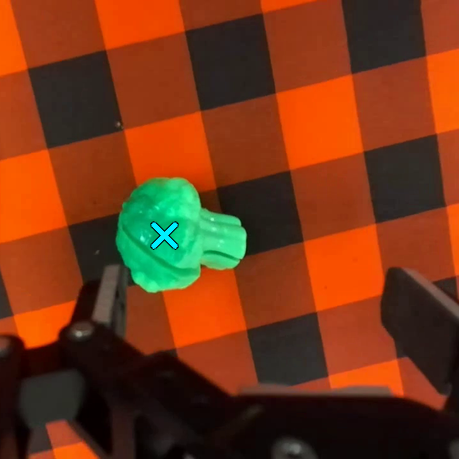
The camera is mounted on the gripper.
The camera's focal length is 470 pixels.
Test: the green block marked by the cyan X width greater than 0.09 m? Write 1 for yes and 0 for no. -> 0
